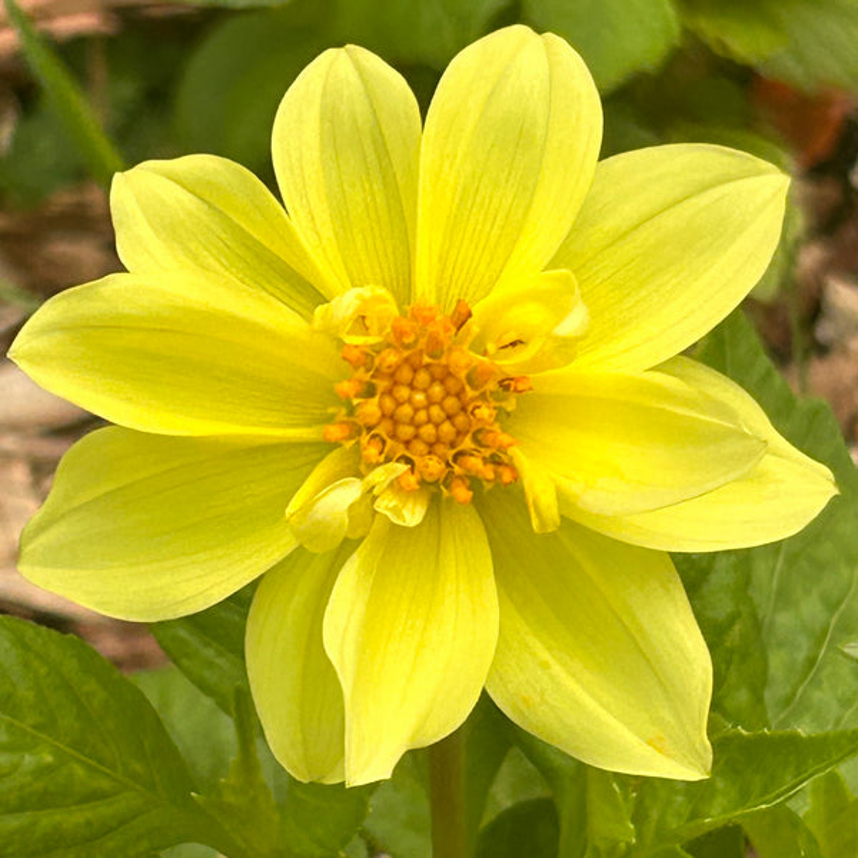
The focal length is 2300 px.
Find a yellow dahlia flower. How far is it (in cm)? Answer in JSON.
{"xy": [425, 411], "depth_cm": 23.6}
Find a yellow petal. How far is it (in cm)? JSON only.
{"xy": [182, 356], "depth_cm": 23.1}
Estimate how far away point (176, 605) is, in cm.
22.8
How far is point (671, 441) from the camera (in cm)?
22.3
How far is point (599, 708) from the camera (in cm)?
22.7
